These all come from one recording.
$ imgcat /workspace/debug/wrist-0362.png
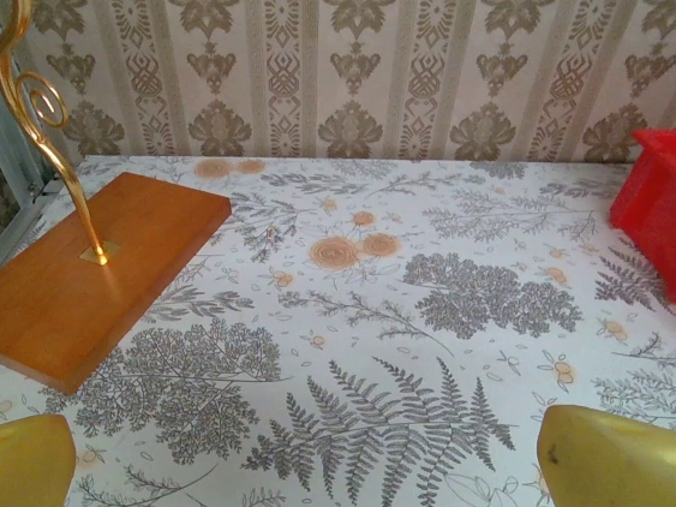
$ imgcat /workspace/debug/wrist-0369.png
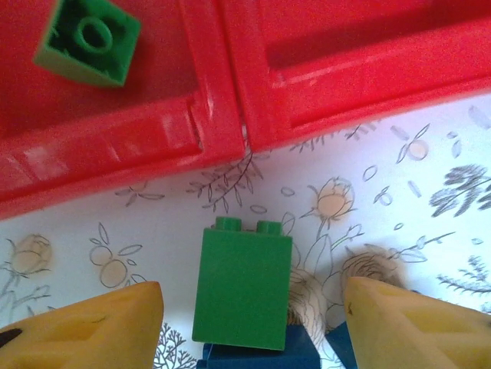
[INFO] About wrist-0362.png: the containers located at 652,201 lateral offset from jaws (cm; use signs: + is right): 29.1
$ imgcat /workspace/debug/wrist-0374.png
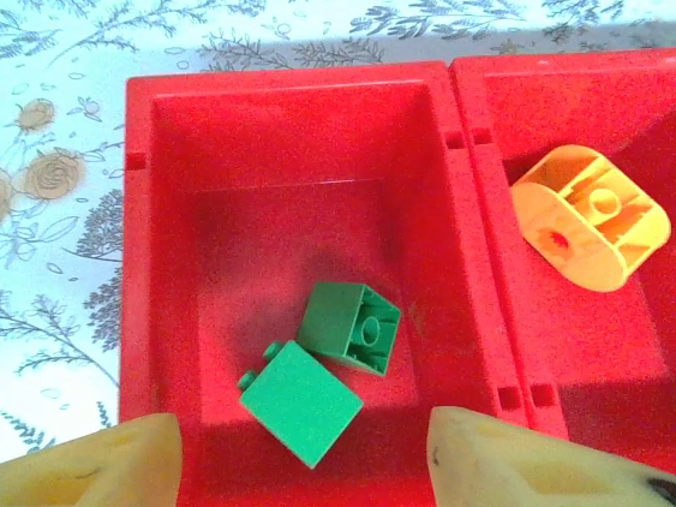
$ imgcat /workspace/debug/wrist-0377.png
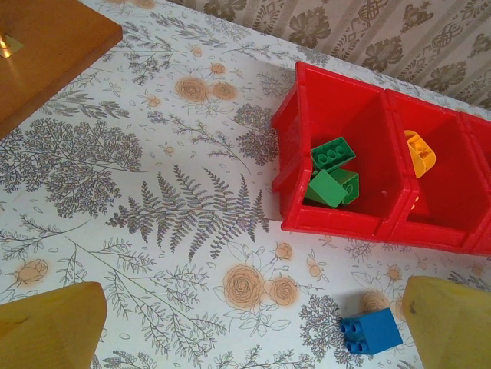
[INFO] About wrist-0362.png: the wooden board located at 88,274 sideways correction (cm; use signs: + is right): -16.2
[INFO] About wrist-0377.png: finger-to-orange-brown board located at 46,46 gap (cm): 35.3
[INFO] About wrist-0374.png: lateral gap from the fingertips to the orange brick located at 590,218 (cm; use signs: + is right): 12.5
